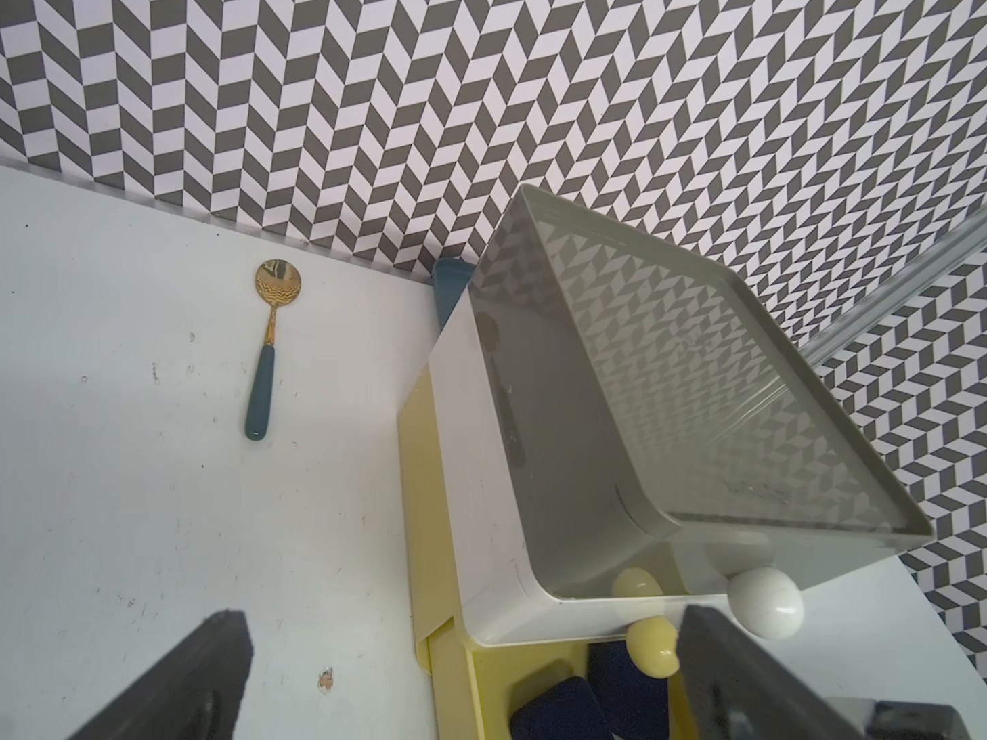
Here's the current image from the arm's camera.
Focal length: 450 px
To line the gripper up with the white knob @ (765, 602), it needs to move 14 cm right.
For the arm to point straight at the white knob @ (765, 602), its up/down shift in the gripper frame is 9 cm down.
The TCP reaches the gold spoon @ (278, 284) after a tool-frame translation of 16 cm left, 5 cm down and 36 cm forward.
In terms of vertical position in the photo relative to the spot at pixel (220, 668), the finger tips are further up.
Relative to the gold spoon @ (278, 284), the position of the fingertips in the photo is lower.
